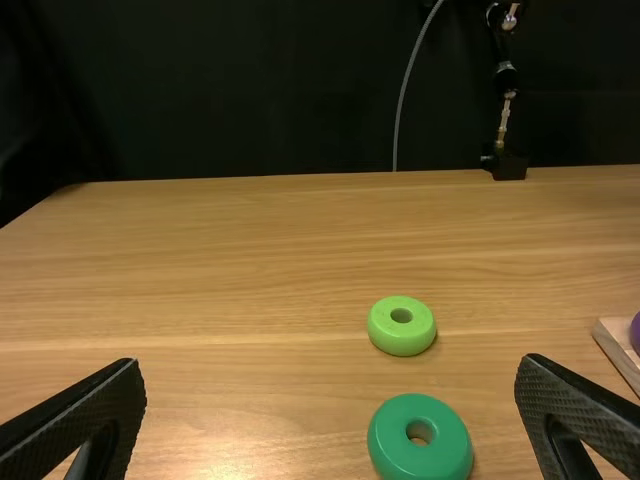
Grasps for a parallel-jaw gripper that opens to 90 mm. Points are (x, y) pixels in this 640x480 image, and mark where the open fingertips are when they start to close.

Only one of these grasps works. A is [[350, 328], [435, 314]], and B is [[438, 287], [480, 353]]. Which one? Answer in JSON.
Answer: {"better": "A", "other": "misses"}

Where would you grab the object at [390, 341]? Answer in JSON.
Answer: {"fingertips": [[354, 325], [448, 337]]}

